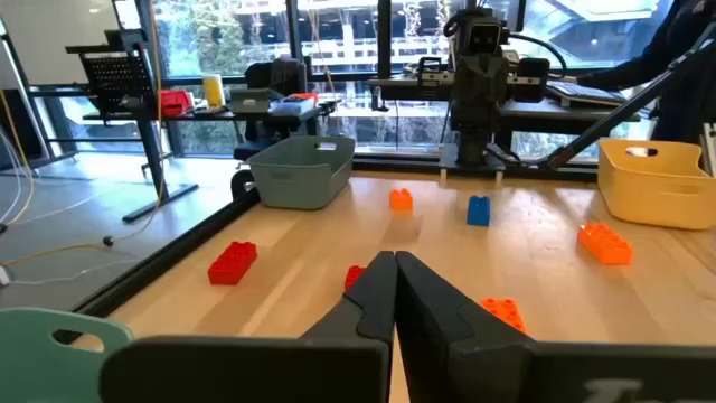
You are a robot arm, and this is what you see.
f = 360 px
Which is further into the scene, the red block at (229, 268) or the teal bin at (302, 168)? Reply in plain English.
Between the red block at (229, 268) and the teal bin at (302, 168), the object deeper in the scene is the teal bin.
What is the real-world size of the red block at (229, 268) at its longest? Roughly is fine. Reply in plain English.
The overall length of the red block at (229, 268) works out to 7 cm.
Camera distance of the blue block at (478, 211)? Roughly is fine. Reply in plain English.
Relative to the camera, the blue block at (478, 211) sits at a depth of 53 cm.
